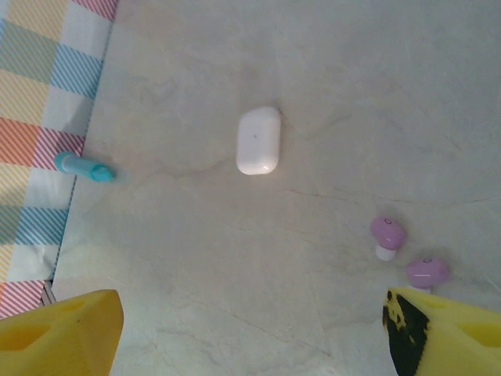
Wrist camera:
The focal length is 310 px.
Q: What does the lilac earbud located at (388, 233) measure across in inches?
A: 0.6
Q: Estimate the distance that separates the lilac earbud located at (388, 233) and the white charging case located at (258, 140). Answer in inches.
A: 5.1
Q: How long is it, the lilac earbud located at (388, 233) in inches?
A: 1.0
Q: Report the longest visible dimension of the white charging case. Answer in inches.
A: 2.3
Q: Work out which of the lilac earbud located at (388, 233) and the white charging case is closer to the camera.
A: lilac earbud
